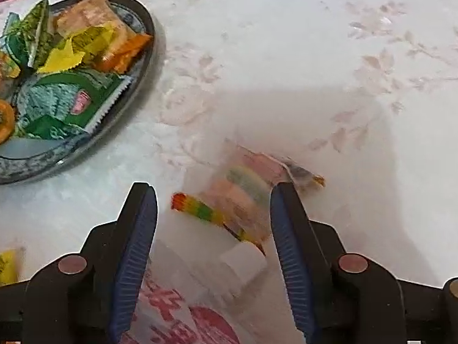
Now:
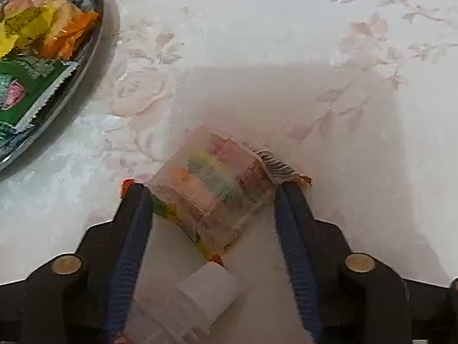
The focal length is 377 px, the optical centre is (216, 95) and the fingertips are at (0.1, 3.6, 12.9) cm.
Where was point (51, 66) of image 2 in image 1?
[109, 79]
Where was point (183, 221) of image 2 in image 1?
[229, 221]
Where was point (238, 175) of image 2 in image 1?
[269, 180]
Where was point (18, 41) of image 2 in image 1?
[84, 57]
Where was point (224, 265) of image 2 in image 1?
[260, 246]
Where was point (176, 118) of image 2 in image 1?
[217, 129]
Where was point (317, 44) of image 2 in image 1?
[334, 73]
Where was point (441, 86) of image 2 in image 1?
[434, 113]
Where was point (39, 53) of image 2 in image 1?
[98, 67]
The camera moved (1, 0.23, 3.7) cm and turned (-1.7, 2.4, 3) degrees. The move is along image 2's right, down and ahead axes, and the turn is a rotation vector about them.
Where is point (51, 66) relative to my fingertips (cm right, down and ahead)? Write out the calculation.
Match in image 1: (109, 79)
Lens distortion: too large to triangulate
Depth by eye ≈ 17.2 cm
Right of the camera ≈ -8.1 cm
Down from the camera ≈ -1.4 cm
From the fingertips = (right, down, depth) − fingertips = (-8.1, -1.4, 17.2) − (0.1, 3.6, 12.9) = (-8.2, -5.0, 4.3) cm
Would closing now pinch that exact spot? no
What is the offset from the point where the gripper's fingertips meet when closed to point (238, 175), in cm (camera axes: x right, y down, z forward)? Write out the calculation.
Match in image 1: (269, 180)
Lens distortion: small
With the camera's turn undone = (269, 180) rotated by (1.7, -2.4, -3) degrees = (257, 165)
Parallax in x = 257 − 238 = 19 px
Pixels from centre = 257 − 216 = 41 px
Depth = (focal length × move right − pixels from centre × move ahead) / parallax = (377 × 1 − 41 × 3.7) / 19 = (377 − 151.7) / 19 = 225.3 / 19 = 11.9 cm
Right of the camera = (x − centre x) × depth / focal length = (238 − 216) × 11.9 / 377 = 0.7 cm
Down from the camera = (y − centre y) × depth / focal length = (175 − 95) × 11.9 / 377 = 2.5 cm
From the fingertips = (right, down, depth) − fingertips = (0.7, 2.5, 11.9) − (0.1, 3.6, 12.9) = (0.6, -1.1, -1.0) cm
Would closing now pinch that exact spot? maybe
